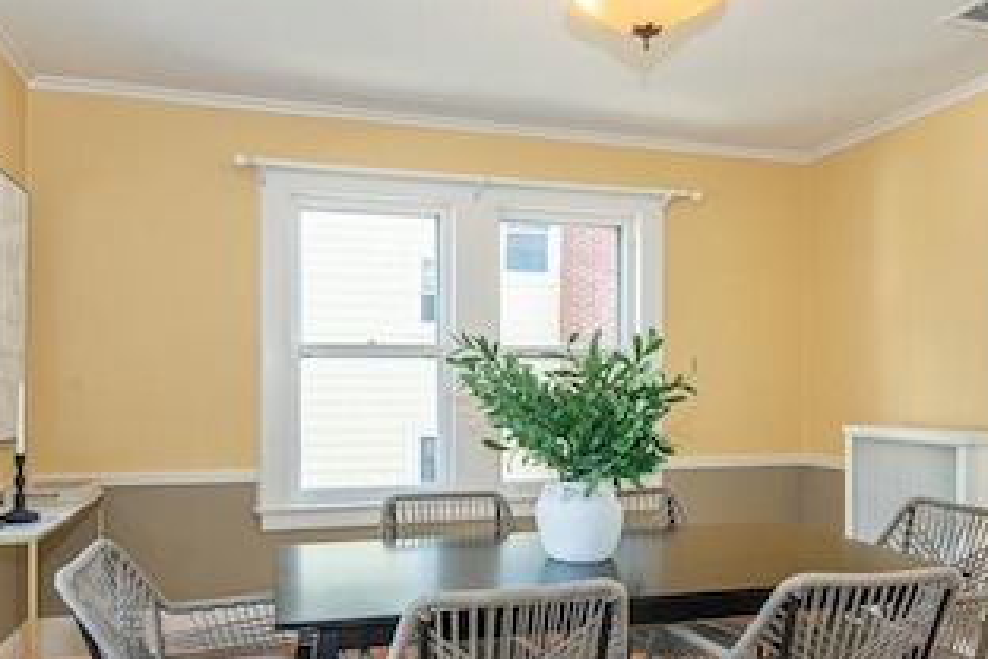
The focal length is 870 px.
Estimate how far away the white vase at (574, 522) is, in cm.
236.7
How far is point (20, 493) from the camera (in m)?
2.943
